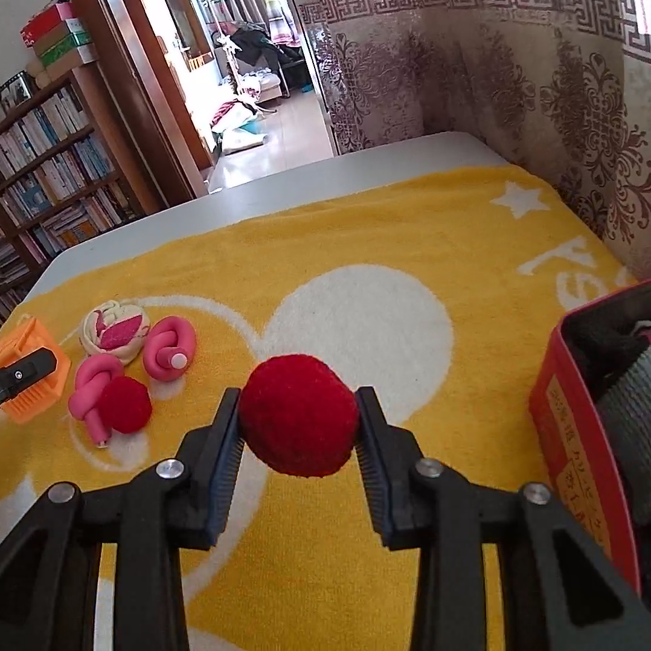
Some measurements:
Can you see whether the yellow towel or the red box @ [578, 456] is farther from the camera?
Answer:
yellow towel
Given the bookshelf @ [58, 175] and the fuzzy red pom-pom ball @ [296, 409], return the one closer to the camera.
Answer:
fuzzy red pom-pom ball
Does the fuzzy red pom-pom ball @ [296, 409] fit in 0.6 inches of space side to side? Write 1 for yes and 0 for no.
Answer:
0
